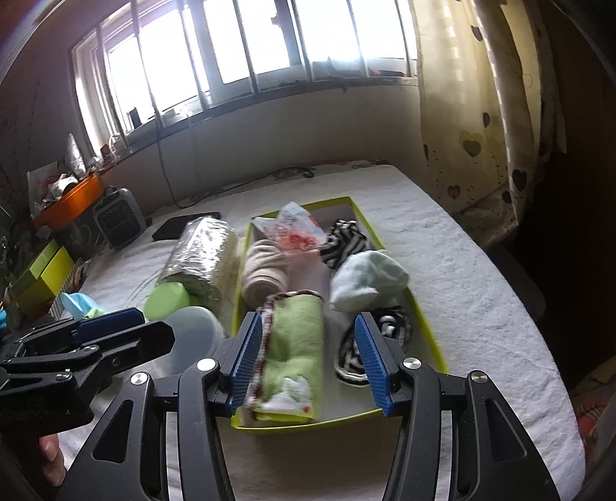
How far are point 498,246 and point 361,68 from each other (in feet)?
1.964

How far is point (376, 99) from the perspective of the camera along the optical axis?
1.591 feet

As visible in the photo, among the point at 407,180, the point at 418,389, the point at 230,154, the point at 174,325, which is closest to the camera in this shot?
the point at 418,389

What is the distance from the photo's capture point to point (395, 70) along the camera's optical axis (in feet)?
1.575

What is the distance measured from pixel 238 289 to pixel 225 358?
0.489 ft

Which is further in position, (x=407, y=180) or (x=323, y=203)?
(x=407, y=180)

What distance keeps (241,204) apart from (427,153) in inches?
19.11

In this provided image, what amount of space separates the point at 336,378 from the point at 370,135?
0.575 meters

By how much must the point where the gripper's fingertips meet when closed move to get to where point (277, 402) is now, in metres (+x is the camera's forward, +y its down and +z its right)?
(0.011, 0.061, -0.021)

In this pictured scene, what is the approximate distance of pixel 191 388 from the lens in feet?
0.204

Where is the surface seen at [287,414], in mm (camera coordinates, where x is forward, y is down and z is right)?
(133, 103, -12)

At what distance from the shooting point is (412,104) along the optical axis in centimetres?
48.6

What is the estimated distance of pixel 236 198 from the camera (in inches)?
19.78

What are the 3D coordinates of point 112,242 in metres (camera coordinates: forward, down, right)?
(0.433, -0.041, -0.470)

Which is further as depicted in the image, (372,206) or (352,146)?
(352,146)

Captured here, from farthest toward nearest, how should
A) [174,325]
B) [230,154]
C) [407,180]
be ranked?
[230,154] → [407,180] → [174,325]

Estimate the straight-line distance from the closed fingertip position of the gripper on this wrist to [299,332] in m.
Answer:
0.052

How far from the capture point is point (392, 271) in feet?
0.607

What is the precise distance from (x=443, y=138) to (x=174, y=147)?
71.5 cm

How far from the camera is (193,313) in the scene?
179 millimetres

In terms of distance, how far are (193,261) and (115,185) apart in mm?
617

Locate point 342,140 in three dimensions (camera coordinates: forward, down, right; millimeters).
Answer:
(550, -305, 91)

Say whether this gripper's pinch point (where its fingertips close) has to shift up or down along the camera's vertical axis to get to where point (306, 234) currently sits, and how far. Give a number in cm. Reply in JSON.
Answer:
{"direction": "up", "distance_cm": 6.5}

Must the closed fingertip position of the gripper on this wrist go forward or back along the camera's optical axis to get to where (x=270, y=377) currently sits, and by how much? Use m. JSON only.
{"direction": "forward", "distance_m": 0.025}

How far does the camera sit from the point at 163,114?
474 millimetres

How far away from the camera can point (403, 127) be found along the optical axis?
20.60 inches

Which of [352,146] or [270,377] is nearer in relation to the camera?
[270,377]
